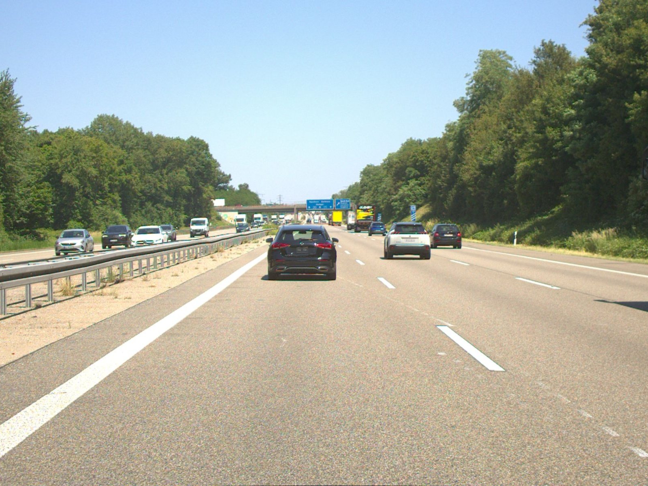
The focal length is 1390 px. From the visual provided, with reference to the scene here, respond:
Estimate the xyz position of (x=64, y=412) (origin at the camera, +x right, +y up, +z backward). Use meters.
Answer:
(-1.99, -1.29, -10.62)

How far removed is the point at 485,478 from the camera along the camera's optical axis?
318 inches

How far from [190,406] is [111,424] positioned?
1015 mm

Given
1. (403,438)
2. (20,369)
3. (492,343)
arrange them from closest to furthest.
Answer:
(403,438) < (20,369) < (492,343)

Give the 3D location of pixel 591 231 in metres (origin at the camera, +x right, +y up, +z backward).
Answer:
(14.60, 0.63, -75.63)

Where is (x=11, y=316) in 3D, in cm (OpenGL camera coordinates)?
(-464, -109, -2063)

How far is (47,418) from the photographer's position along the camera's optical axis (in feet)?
33.9

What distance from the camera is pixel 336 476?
8.02 metres

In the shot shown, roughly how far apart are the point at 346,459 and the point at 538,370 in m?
5.44

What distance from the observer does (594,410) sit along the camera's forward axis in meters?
11.0

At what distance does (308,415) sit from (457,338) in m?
7.02

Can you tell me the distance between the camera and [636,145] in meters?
76.1

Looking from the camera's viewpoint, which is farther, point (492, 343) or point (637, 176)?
point (637, 176)

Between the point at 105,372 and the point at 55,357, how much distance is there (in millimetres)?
1438

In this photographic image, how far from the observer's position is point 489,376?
522 inches

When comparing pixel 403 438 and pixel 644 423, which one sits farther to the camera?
pixel 644 423

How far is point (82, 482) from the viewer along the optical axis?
25.9 feet

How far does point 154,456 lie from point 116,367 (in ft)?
17.4

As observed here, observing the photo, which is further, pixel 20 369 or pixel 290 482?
pixel 20 369

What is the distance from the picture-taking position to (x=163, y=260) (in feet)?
138

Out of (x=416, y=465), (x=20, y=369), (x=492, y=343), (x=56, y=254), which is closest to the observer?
(x=416, y=465)

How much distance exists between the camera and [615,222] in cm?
7596

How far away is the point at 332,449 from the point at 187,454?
930 millimetres
